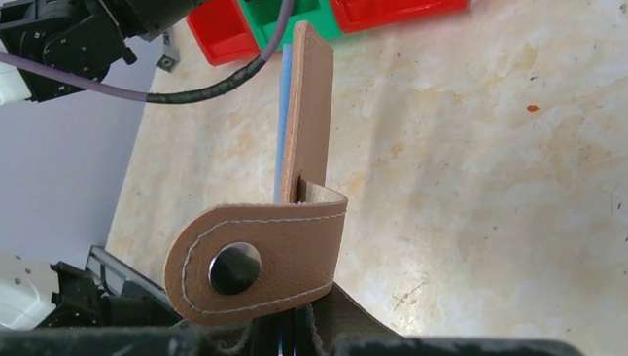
The spot at pixel [292, 228] appears at a camera distance of 8.0 centimetres.
Out of the spot at pixel [177, 224] and the spot at pixel [574, 290], the one further from the camera is the spot at pixel [177, 224].
In camera coordinates, the spot at pixel [605, 135] has a depth of 25.2 centimetres.
In the real scene, the spot at pixel [177, 224] and the spot at pixel [605, 135] are separated by 49.7 centimetres, point to point.
Between the spot at pixel [317, 152] and the spot at pixel [574, 290], the distance is 20.7 centimetres.
The photo places the spot at pixel [317, 152] at a depth of 11.5 centimetres.
